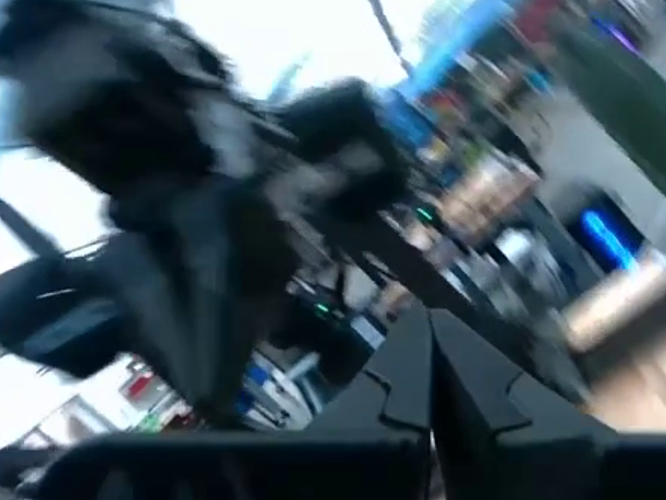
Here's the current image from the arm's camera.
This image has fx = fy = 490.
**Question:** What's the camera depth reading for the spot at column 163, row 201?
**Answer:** 20.2 centimetres

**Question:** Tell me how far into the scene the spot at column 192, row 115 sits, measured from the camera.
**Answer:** 19.2 centimetres

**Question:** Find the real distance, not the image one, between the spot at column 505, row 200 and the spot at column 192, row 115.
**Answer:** 174.0 centimetres

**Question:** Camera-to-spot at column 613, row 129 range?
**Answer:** 38.9 centimetres

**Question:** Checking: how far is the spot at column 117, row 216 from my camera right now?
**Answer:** 20.4 centimetres

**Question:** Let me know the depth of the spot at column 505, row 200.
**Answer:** 177.9 centimetres

